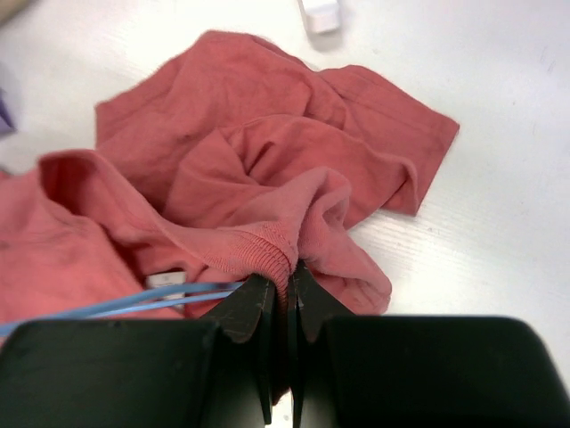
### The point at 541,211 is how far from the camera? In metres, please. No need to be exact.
about 0.30 m

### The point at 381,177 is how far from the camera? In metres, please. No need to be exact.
about 0.29 m

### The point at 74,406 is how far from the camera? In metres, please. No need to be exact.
about 0.03 m

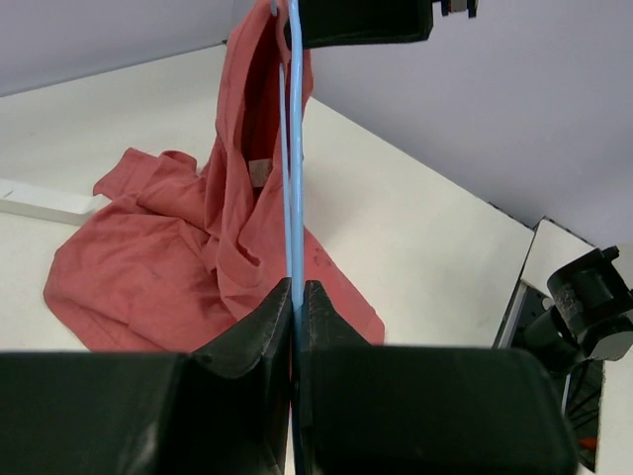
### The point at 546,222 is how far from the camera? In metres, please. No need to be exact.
about 0.65 m

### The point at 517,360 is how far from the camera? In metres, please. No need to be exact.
about 0.03 m

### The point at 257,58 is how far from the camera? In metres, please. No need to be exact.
about 0.23 m

